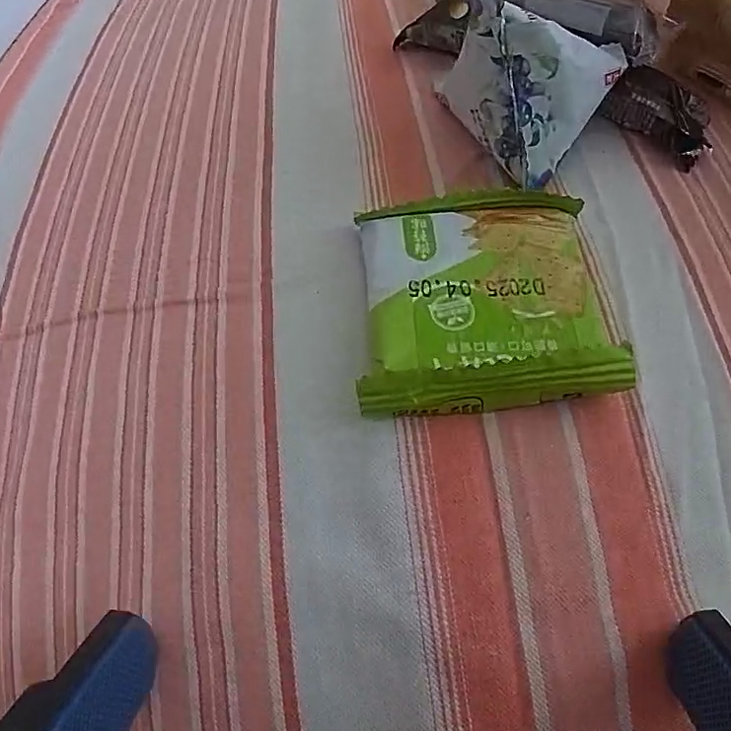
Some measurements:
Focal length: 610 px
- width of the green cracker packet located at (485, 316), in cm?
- Looks like 5.1 centimeters.
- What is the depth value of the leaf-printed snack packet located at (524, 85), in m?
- It's roughly 0.138 meters from the lens.
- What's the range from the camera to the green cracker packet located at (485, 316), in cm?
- 12.7 centimeters from the camera.
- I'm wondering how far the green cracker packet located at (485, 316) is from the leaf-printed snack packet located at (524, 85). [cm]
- roughly 6.8 centimeters
